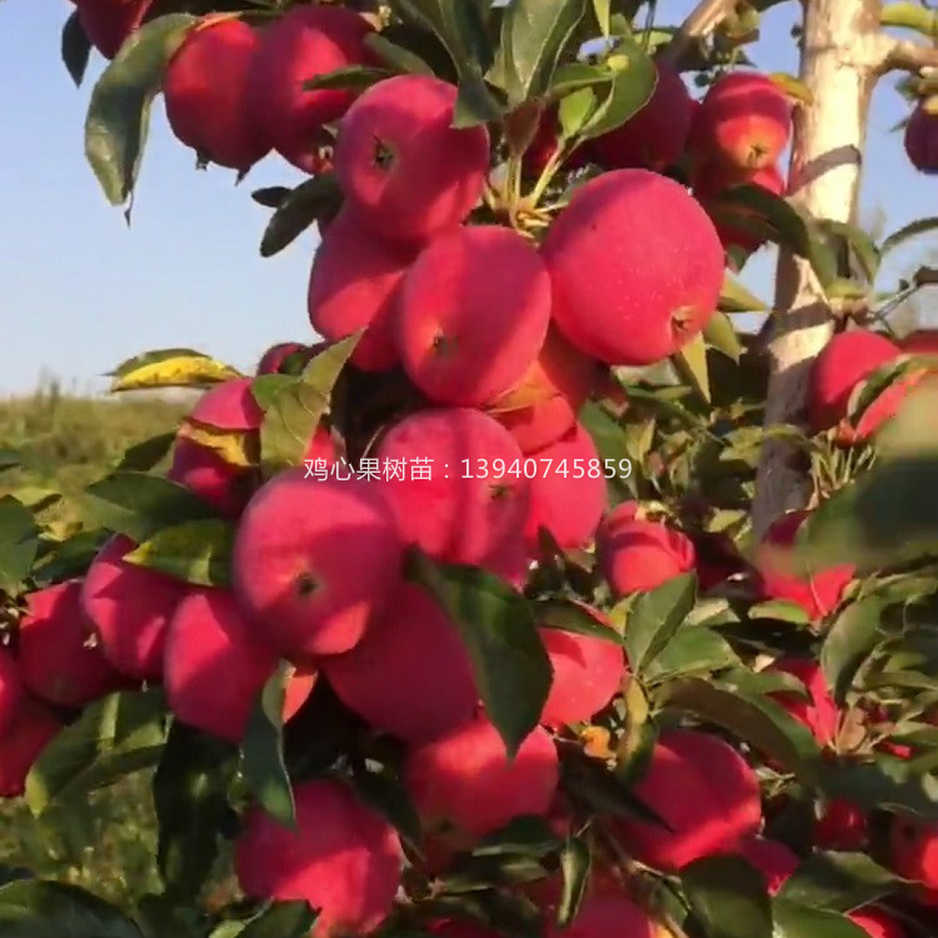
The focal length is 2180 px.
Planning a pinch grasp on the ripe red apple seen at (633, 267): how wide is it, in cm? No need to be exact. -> approximately 5 cm
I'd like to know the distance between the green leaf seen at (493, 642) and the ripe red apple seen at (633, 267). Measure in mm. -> approximately 112 mm
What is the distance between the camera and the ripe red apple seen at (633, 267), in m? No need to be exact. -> approximately 0.58 m
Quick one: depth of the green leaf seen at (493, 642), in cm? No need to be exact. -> approximately 53 cm
